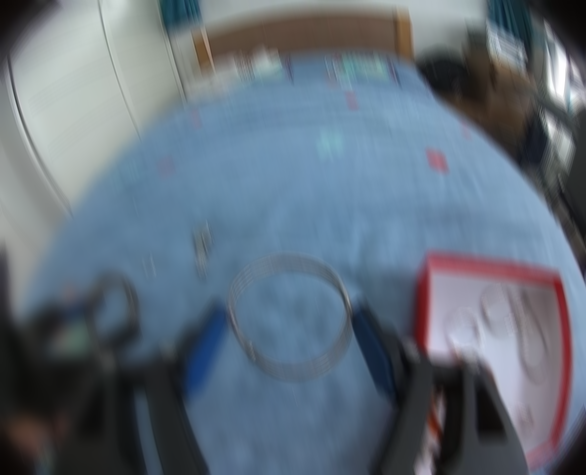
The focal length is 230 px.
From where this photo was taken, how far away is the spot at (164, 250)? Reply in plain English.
Its depth is about 26.3 centimeters.
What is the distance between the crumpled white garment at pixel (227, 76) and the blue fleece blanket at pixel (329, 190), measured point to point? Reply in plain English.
About 120.8 centimeters.
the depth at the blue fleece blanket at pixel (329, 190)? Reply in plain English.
Estimated at 28.8 centimeters.
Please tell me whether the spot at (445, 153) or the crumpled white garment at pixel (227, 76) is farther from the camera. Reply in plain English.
The crumpled white garment at pixel (227, 76) is further away.
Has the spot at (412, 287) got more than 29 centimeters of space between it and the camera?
no
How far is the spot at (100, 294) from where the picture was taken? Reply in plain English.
16.7 centimeters or so.
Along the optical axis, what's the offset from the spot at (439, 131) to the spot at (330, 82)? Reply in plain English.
The spot at (330, 82) sits 35.8 centimeters further back.
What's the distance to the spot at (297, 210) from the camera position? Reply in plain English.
Somewhere near 26.9 centimeters.
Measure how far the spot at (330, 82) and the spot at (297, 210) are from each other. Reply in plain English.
It's about 84.0 centimeters.
